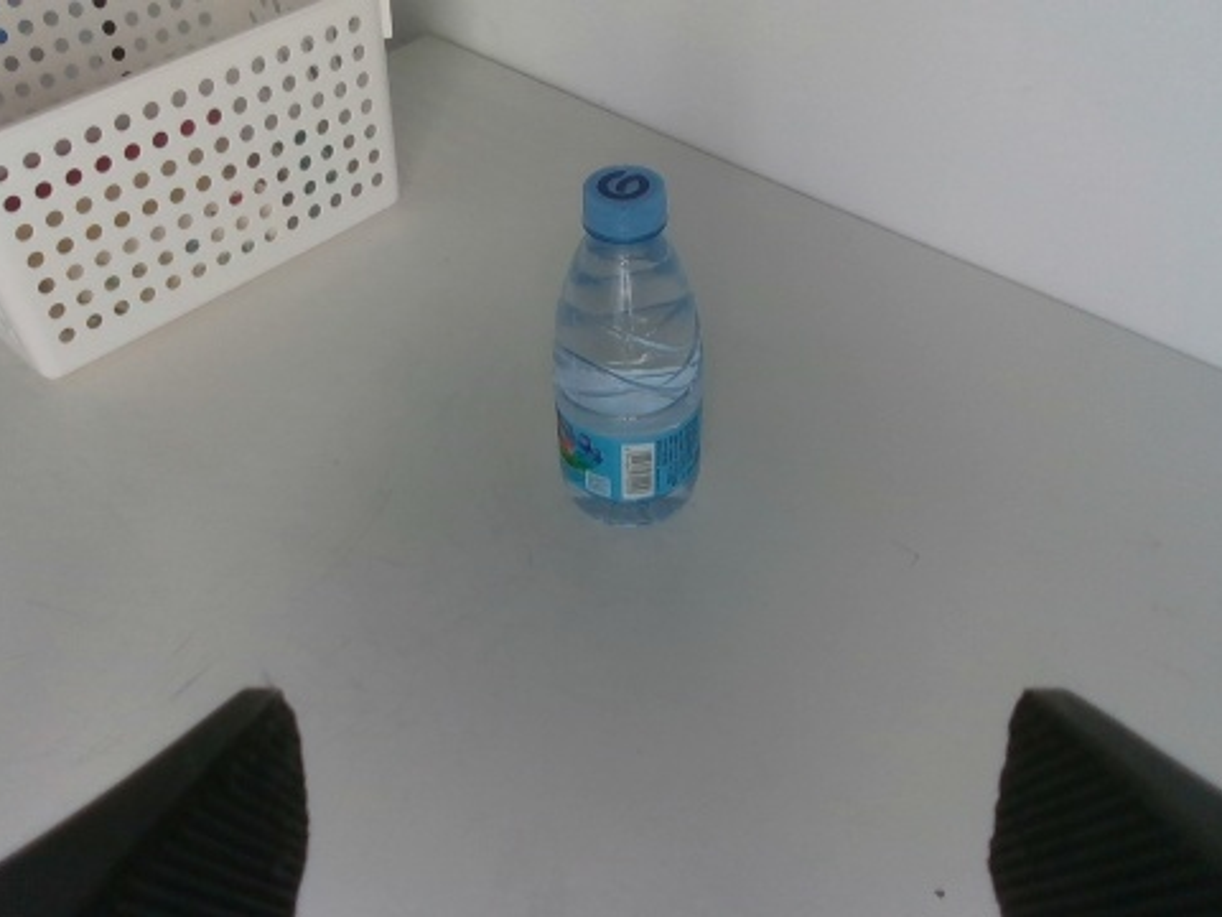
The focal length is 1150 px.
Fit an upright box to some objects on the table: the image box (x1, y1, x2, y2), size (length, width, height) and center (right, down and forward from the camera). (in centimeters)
clear plastic water bottle: [555, 166, 703, 525], [4.9, 4.6, 16.8], [0.9, -2.8, 47.2] cm

